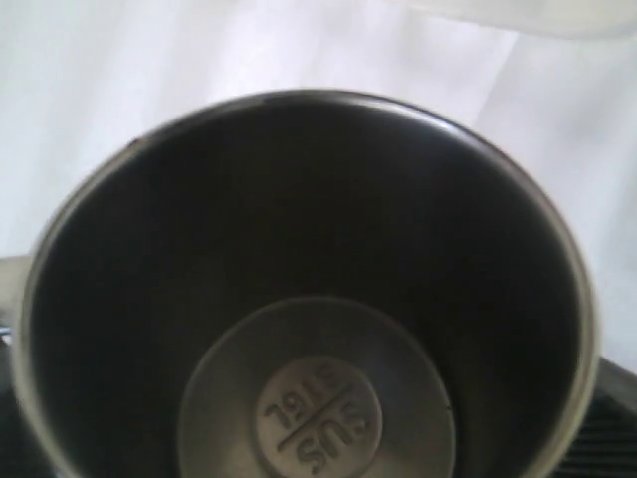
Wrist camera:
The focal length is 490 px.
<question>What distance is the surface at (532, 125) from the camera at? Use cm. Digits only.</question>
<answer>53.7</answer>
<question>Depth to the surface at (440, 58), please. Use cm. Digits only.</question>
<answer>54.1</answer>
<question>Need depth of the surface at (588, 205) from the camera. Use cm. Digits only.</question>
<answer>54.0</answer>
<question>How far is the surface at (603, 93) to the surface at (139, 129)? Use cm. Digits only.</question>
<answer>52.5</answer>
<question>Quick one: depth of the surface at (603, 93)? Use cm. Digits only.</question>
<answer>52.5</answer>
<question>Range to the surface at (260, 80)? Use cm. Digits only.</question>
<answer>57.1</answer>
